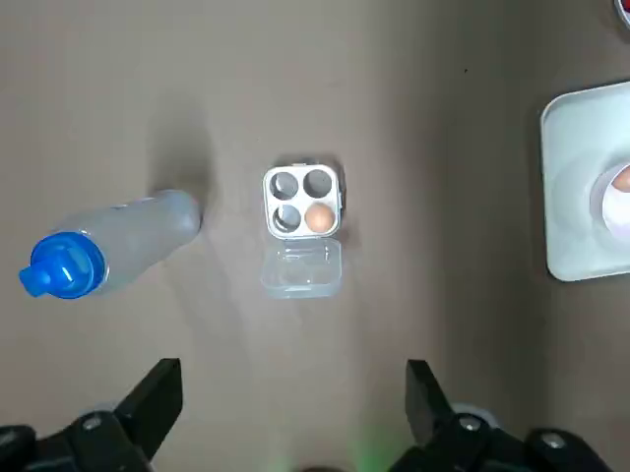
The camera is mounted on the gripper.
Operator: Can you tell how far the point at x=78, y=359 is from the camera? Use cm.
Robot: approx. 65.0 cm
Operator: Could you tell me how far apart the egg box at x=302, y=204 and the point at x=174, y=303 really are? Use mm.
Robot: approx. 271 mm
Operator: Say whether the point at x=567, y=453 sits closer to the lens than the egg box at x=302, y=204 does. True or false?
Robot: true
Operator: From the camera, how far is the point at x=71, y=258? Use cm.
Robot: approx. 34.3 cm
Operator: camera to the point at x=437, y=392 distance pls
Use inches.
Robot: approx. 4.5 in
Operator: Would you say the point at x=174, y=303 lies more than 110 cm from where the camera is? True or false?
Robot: false
